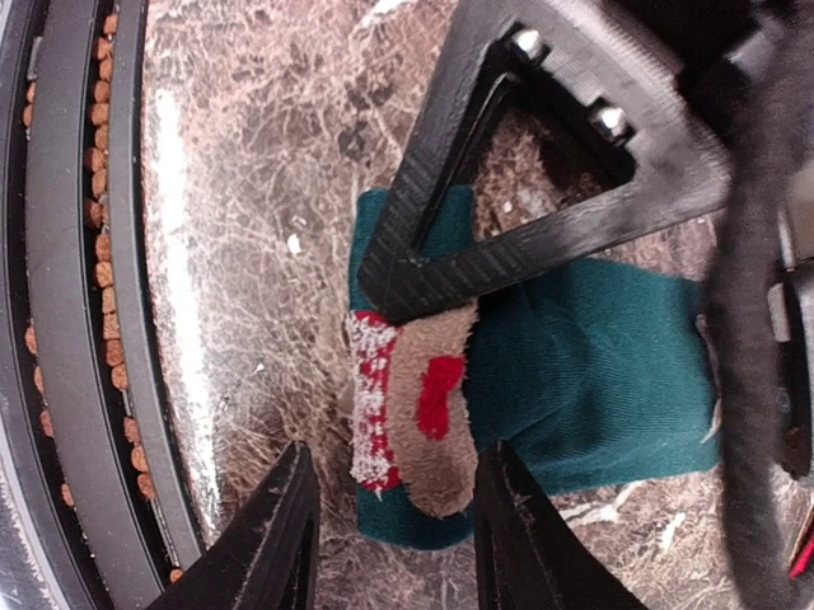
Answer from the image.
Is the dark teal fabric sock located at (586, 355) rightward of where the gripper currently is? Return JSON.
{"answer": true}
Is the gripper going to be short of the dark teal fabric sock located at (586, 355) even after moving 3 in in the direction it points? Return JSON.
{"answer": false}
